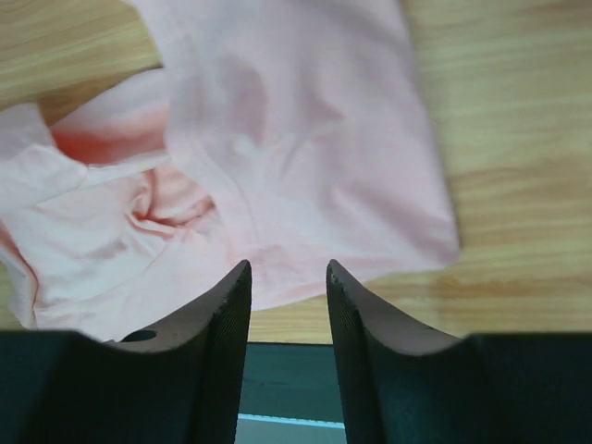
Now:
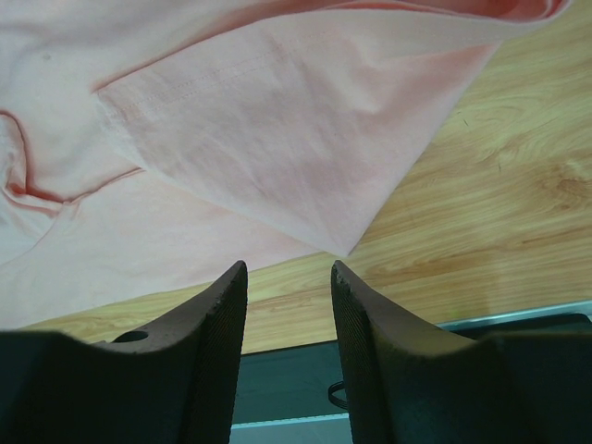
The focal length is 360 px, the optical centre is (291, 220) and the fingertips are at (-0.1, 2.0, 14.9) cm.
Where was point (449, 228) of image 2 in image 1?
[539, 250]
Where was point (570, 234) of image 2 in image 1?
out of view
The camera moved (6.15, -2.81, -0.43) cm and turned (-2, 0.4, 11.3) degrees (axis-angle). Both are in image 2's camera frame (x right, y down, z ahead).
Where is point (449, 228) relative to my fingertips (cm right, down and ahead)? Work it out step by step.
Match in image 1: (539, 250)
Lens distortion: small
Corrected for the turn = (539, 250) rotated by (2, -0.4, -11.3) degrees = (535, 189)
Parallax in x = 535 - 449 = 86 px
Pixels from centre = 535 - 291 = 244 px
Depth = (focal length · move right - pixels from centre · move ahead) / parallax = (360 · 6.15 - 244 · (-0.43)) / 86 = (2214 - (-104.92)) / 86 = 2318.92 / 86 = 27.0 cm
Right of the camera = (x - centre x) · depth / focal length = (449 - 291) · 27.0 / 360 = 11.8 cm
Down from the camera = (y - centre y) · depth / focal length = (228 - 220) · 27.0 / 360 = 0.6 cm
Offset = (right, down, depth) - fingertips = (11.8, 0.6, 27.0) - (-0.1, 2.0, 14.9) = (11.9, -1.4, 12.1) cm
Between the fingers? no
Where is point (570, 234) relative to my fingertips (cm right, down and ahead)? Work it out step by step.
Match in image 1: out of view, so can't triangulate
Estimated depth ≈ 25.5 cm
Right of the camera ≈ 20.1 cm
Down from the camera ≈ 1.0 cm
Offset = (right, down, depth) - fingertips = (20.1, 1.0, 25.5) - (-0.1, 2.0, 14.9) = (20.2, -1.0, 10.6) cm
Between the fingers? no
